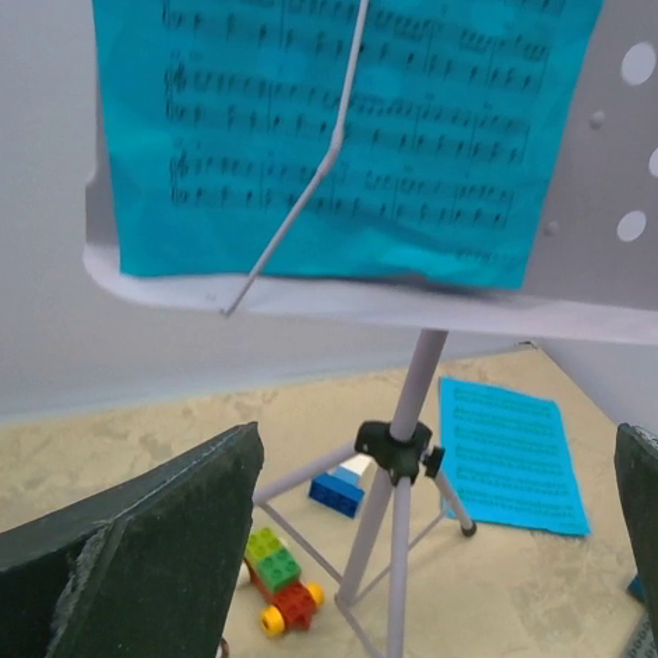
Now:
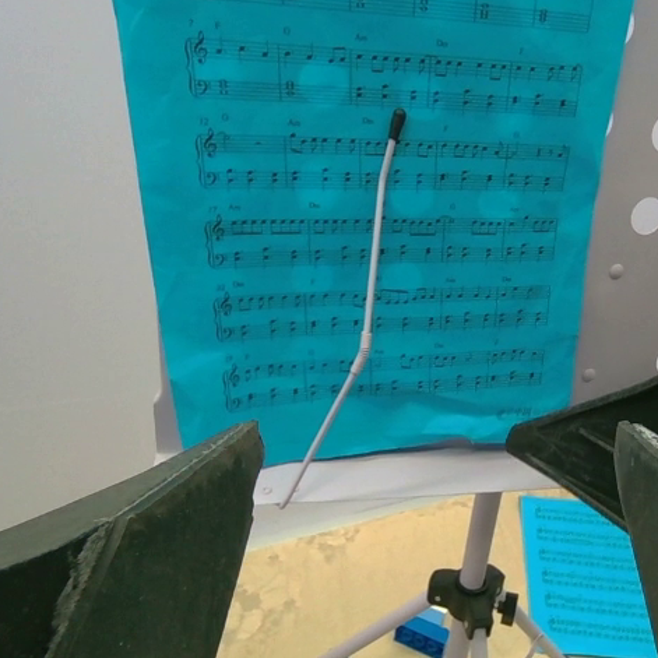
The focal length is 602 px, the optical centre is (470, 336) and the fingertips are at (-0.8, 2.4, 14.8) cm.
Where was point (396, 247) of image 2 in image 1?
[377, 45]
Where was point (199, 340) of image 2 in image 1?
[145, 114]
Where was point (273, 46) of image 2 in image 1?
out of view
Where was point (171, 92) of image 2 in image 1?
out of view
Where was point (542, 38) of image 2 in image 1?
out of view
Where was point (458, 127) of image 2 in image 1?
out of view
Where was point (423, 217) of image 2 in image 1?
[412, 15]
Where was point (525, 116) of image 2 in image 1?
out of view
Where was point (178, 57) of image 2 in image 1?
out of view
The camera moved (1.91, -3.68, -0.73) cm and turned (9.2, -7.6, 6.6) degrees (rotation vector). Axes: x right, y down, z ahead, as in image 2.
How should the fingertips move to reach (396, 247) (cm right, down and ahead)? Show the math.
Same point in image 1: (377, 45)
Lens distortion: small
With the camera's turn undone = (377, 45) rotated by (-9.2, 7.6, -6.6) degrees = (436, 167)
Parallax in y = 167 - 247 = -80 px
Pixels from centre = 167 - 336 = -169 px
Depth = (focal length × move down - pixels from centre × move ahead) / parallax = (602 × (-3.68) - (-169) × (-0.73)) / (-80) = (-2215.36 - 123.37) / (-80) = -2338.73 / (-80) = 29.2 cm
Right of the camera = (x - centre x) × depth / focal length = (396 - 470) × 29.2 / 602 = -3.6 cm
Down from the camera = (y - centre y) × depth / focal length = (247 - 336) × 29.2 / 602 = -4.3 cm
Offset = (right, down, depth) - fingertips = (-3.6, -4.3, 29.2) - (-0.8, 2.4, 14.8) = (-2.8, -6.7, 14.4) cm
Between the fingers? no
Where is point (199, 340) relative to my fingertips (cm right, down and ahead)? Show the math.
Same point in image 1: (145, 114)
Lens distortion: small
With the camera's turn undone = (145, 114) rotated by (-9.2, 7.6, -6.6) degrees = (236, 258)
Parallax in y = 258 - 340 = -82 px
Pixels from centre = 258 - 336 = -78 px
Depth = (focal length × move down - pixels from centre × move ahead) / parallax = (602 × (-3.68) - (-78) × (-0.73)) / (-82) = (-2215.36 - 56.94) / (-82) = -2272.3 / (-82) = 27.7 cm
Right of the camera = (x - centre x) × depth / focal length = (199 - 470) × 27.7 / 602 = -12.5 cm
Down from the camera = (y - centre y) × depth / focal length = (340 - 336) × 27.7 / 602 = 0.2 cm
Offset = (right, down, depth) - fingertips = (-12.5, 0.2, 27.7) - (-0.8, 2.4, 14.8) = (-11.7, -2.2, 12.9) cm
Between the fingers? no
